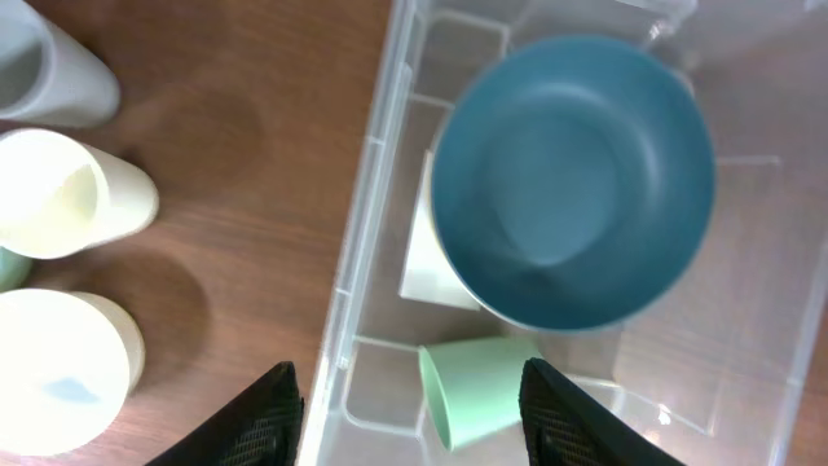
fingertip distance (the green cup near (470,369)): 22.3 centimeters
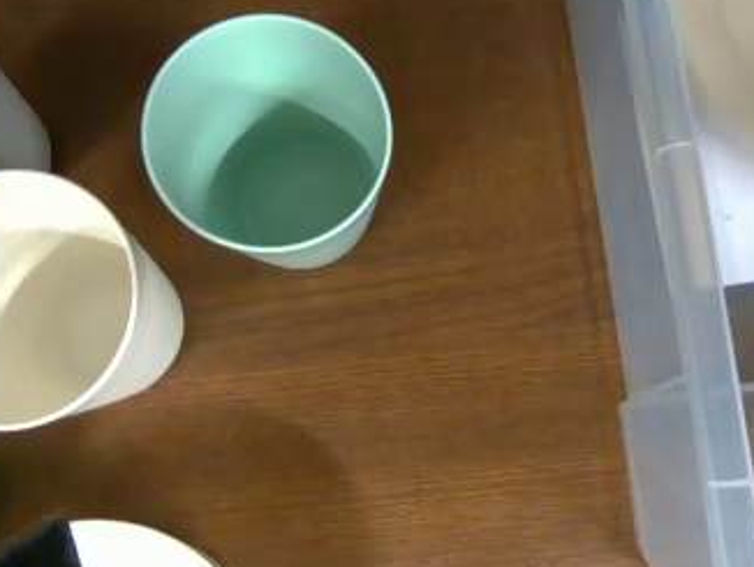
fingertip distance (the green cup near (267,123)): 23.7 centimeters
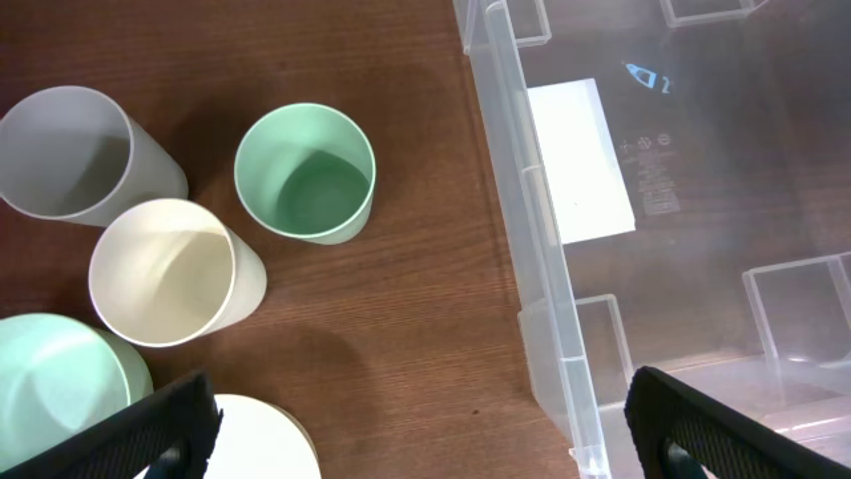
fingertip distance (the green cup near (306,159)): 23.4 centimeters
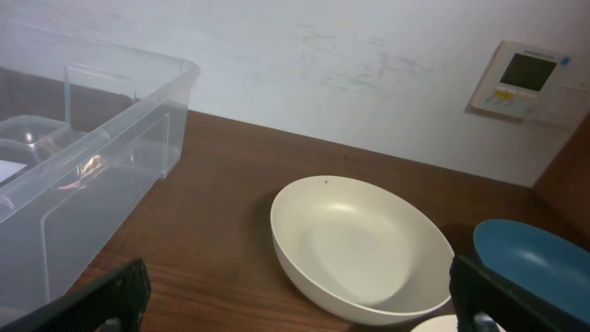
fingertip distance (the blue bowl near (523,253)): 44.9 centimeters
